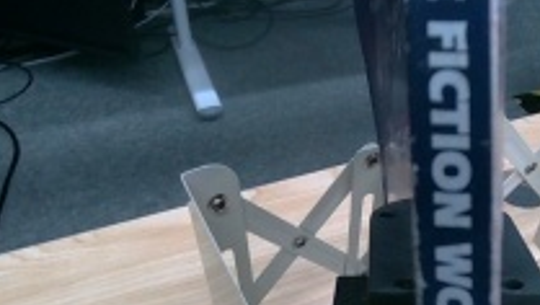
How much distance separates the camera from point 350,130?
5.224ft

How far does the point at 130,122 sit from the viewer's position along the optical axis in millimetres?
1656

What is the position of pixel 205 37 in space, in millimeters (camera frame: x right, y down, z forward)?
(-201, -376, 1994)

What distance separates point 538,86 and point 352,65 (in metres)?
0.619

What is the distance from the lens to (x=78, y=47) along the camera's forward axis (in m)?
1.773

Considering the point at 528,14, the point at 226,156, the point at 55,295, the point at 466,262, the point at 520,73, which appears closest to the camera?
the point at 466,262

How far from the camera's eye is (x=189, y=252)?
43.0 cm

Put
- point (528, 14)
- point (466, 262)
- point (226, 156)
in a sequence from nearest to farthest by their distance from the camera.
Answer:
point (466, 262)
point (226, 156)
point (528, 14)

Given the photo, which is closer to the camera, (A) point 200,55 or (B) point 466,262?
(B) point 466,262

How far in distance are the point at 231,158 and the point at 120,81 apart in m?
0.500

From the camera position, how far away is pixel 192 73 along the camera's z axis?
175.2 centimetres

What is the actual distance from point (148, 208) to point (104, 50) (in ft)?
1.853

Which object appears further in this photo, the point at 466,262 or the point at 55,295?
the point at 55,295

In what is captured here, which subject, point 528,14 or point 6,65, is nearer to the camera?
point 6,65

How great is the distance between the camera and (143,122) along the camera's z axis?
1654 millimetres

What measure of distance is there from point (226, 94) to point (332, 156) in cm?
40.9

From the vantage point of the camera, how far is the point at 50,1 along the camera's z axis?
5.583ft

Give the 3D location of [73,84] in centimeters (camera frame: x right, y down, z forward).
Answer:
(-55.8, -19.2, 181.1)

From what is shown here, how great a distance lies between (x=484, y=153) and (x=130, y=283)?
39.2cm

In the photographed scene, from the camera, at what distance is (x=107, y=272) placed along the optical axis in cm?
42.0

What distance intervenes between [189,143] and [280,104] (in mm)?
294

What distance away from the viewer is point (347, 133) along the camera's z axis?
1580 mm

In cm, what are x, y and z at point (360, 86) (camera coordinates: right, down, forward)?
(28.4, -20.4, 175.4)
